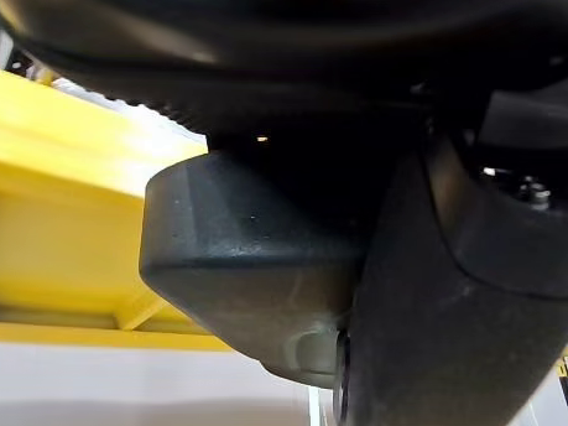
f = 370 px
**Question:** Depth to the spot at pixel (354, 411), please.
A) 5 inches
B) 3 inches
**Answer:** B

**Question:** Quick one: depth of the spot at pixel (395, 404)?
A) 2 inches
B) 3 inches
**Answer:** B

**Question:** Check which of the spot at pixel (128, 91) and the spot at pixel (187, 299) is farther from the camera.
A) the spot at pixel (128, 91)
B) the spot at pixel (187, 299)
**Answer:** B

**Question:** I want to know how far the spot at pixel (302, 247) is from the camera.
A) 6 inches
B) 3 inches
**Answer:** B

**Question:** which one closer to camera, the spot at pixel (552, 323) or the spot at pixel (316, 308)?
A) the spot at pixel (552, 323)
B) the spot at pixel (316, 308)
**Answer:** A

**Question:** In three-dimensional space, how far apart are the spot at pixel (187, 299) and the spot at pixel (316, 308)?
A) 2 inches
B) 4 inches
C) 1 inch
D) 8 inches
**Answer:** C

